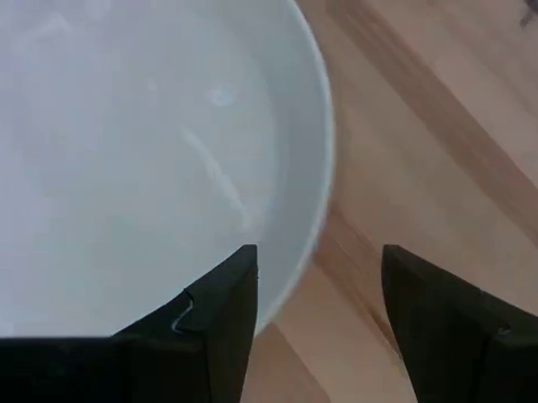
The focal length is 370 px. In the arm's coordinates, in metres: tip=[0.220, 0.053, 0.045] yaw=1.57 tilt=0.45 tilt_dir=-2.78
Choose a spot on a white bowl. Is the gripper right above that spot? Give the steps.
White bowl: pixel (137, 111)
Where the gripper would land: (344, 248)
Gap right in the picture ≈ -0.102 m
Gap up in the picture ≈ 0.067 m
Picture right, in the arm's axes = (cos(yaw), sin(yaw)) = (cos(1.57), sin(1.57)) = (0.001, 1.000)
Picture up, in the arm's axes = (-sin(yaw), cos(yaw)) = (-1.000, 0.001)
Move = gap right × picture right + gap up × picture up = -0.102 × (0.001, 1.000) + 0.067 × (-1.000, 0.001) = (-0.067, -0.102) m
New position = tip + move = (0.220, 0.053) + (-0.067, -0.102) = (0.153, -0.049) m
Length of the move = √((-0.067)² + (-0.102)²) = 0.122 m
Lined up (within 0.02 m)? 0.122 ≥ 0.02, so no
